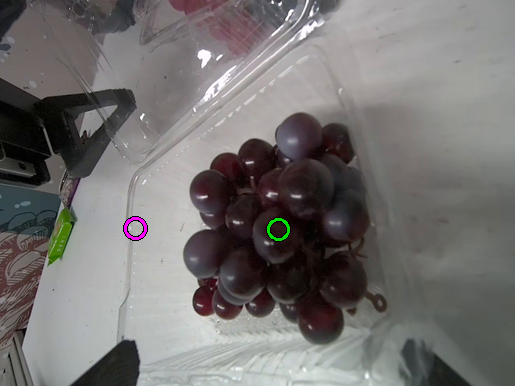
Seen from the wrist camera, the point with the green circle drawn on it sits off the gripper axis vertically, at 33 mm up.
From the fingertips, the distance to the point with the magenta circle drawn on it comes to 260 mm.
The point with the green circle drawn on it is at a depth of 103 mm.
